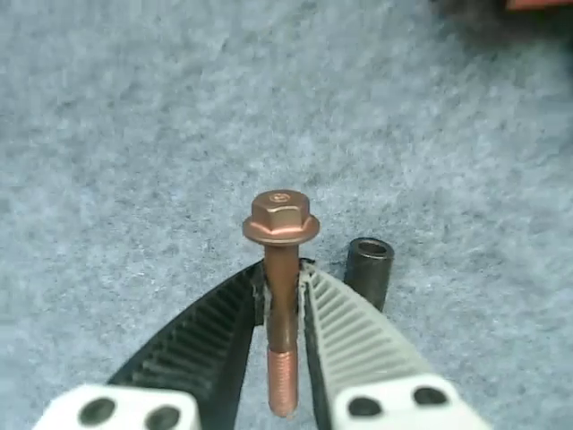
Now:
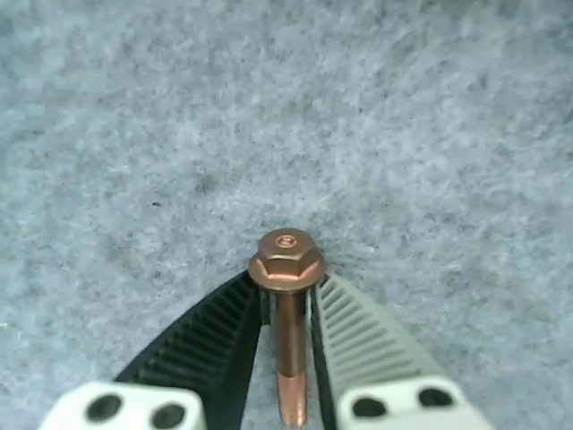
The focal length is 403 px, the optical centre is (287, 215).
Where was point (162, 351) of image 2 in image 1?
on the gripper
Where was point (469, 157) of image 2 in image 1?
[488, 165]
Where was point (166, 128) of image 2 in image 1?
[288, 139]
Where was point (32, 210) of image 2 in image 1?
[186, 193]
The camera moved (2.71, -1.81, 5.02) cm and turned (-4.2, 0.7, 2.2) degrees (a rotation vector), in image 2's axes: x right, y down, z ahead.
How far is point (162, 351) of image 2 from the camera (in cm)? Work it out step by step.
Match in image 1: it moves with the camera, so can't triangulate
Depth ~ 8.9 cm
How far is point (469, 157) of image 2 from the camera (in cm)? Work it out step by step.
Match in image 1: (488, 165)
Lens distortion: small
Corrected for the turn = (488, 165) rotated by (4.2, -0.7, -2.2) degrees = (482, 127)
Parallax in y = 127 - 157 = -30 px
Pixels from centre = 127 - 215 = -88 px
Depth = (focal length * move down - pixels from centre * move ahead) / parallax = (403 * (-1.81) - (-88) * 5.02) / (-30) = (-729.43 - (-441.76)) / (-30) = -287.67 / (-30) = 9.6 cm
